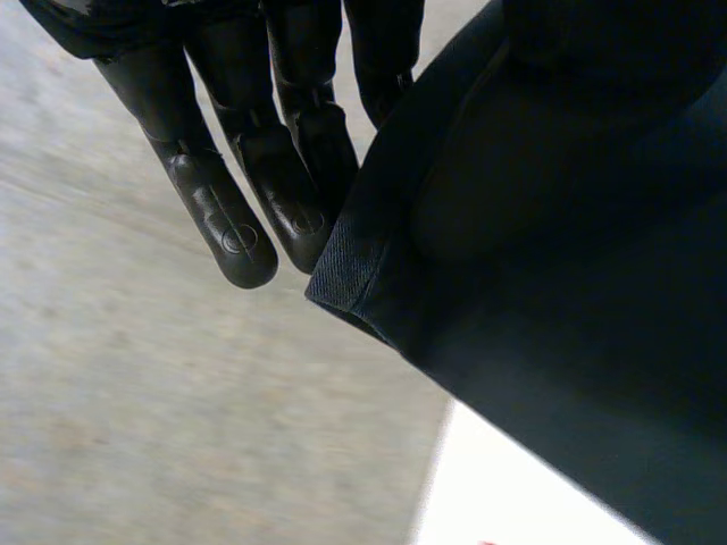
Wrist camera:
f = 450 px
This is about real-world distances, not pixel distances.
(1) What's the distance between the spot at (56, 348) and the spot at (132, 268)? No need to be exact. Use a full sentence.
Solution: The spot at (132, 268) lies at a distance from the spot at (56, 348) of about 119 millimeters.
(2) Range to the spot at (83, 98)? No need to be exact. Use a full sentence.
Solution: The distance from the camera to the spot at (83, 98) is 557 millimeters.
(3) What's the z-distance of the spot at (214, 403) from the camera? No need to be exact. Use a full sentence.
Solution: The distance from the camera to the spot at (214, 403) is 517 millimeters.
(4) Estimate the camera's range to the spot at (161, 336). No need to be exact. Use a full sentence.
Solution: From the viewpoint of this photo, the spot at (161, 336) is 521 millimeters away.
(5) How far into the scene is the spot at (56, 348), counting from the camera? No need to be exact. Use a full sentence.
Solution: The camera is separated from the spot at (56, 348) by 501 millimeters.
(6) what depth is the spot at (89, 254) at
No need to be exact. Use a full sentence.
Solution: From where the picture was taken, the spot at (89, 254) is about 524 millimeters away.
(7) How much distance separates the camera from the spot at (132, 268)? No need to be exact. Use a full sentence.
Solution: The range from the camera to the spot at (132, 268) is 530 millimeters.
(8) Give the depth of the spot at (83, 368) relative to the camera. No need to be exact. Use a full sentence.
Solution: From where the picture was taken, the spot at (83, 368) is about 502 millimeters away.
